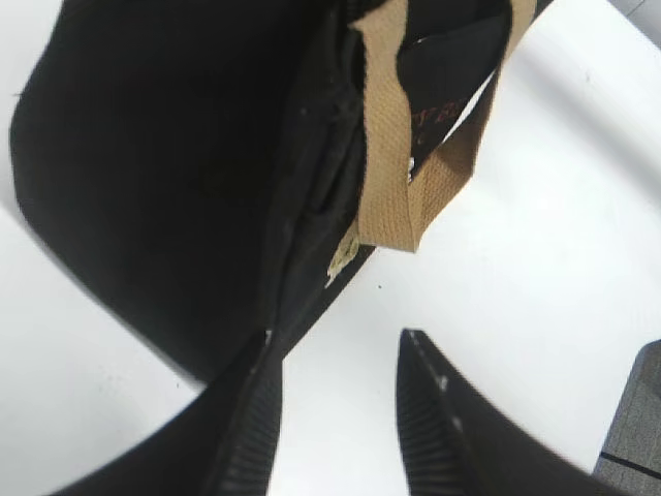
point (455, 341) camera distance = 25.0 cm
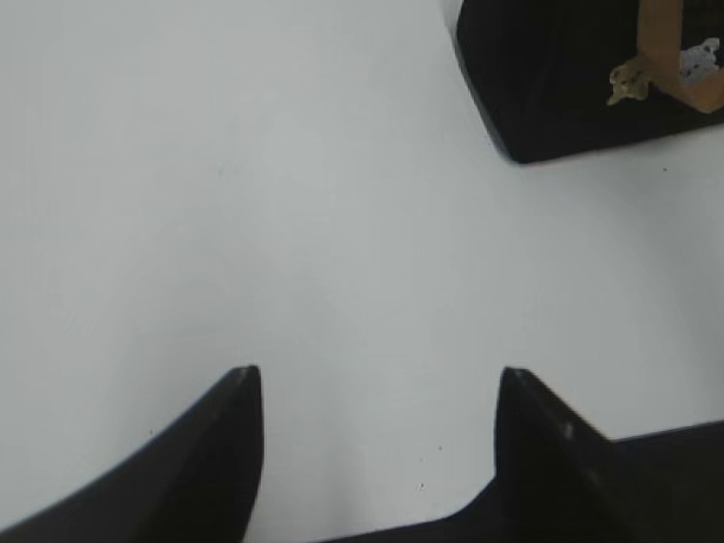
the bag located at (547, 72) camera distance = 33.8 cm
